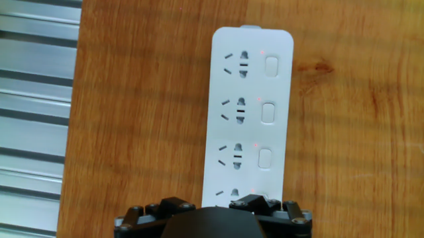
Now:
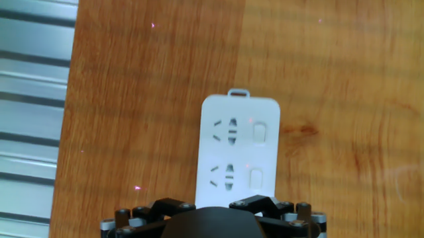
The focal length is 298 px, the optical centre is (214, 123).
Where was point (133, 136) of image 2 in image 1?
[144, 75]
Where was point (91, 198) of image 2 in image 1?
[104, 137]
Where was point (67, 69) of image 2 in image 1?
[79, 9]
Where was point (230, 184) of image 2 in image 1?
[242, 118]
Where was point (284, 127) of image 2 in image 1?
[298, 65]
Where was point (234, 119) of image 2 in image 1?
[245, 52]
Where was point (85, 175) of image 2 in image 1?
[98, 114]
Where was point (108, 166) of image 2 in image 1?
[121, 105]
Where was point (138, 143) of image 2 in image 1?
[149, 83]
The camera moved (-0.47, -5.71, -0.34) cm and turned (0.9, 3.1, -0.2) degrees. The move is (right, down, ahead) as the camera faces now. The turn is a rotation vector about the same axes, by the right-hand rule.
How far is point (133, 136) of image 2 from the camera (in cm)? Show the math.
Same point in image 1: (144, 75)
Lens distortion: small
Corrected for the turn = (144, 75) rotated by (-0.9, -3.1, 0.2) degrees = (127, 79)
Disparity in y = 79 - 136 = -57 px
Pixels from centre = 79 - 123 = -44 px
Depth = (focal length * move down - pixels from centre * move ahead) / disparity = (298 * (-5.71) - (-44) * (-0.34)) / (-57) = (-1701.58 - 14.96) / (-57) = -1716.54 / (-57) = 30.1 cm
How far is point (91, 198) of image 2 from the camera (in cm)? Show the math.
Same point in image 1: (104, 137)
Lens distortion: small
Corrected for the turn = (104, 137) rotated by (-0.9, -3.1, 0.2) degrees = (85, 142)
Disparity in y = 142 - 198 = -56 px
Pixels from centre = 142 - 123 = 19 px
Depth = (focal length * move down - pixels from centre * move ahead) / disparity = (298 * (-5.71) - 19 * (-0.34)) / (-56) = (-1701.58 - (-6.46)) / (-56) = -1695.12 / (-56) = 30.3 cm
